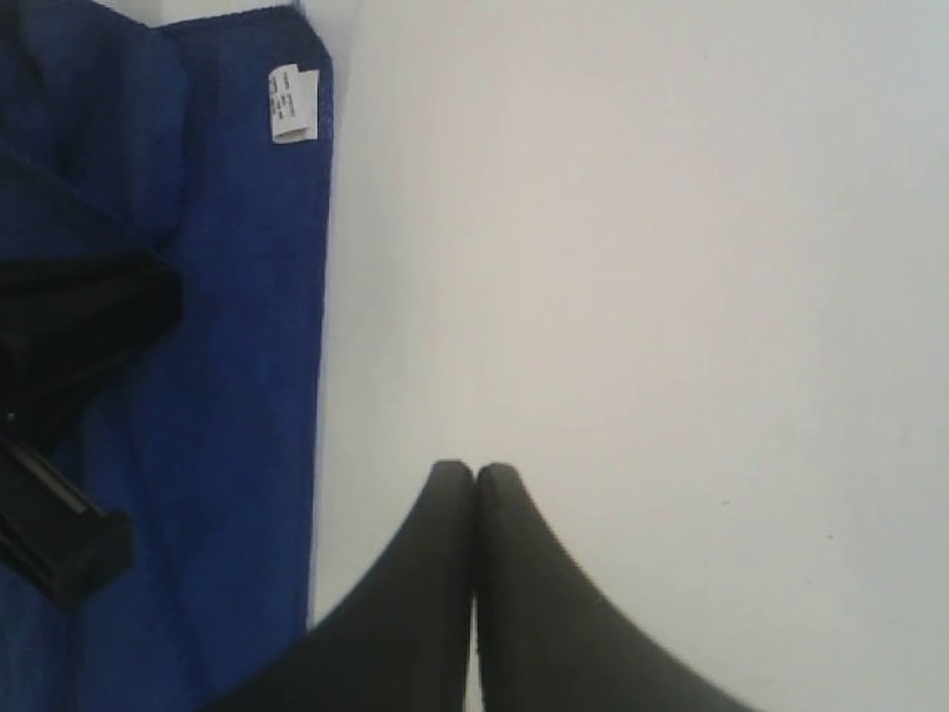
In the real world, how long is the white tag (inches)? Return JSON. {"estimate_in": 1.2}
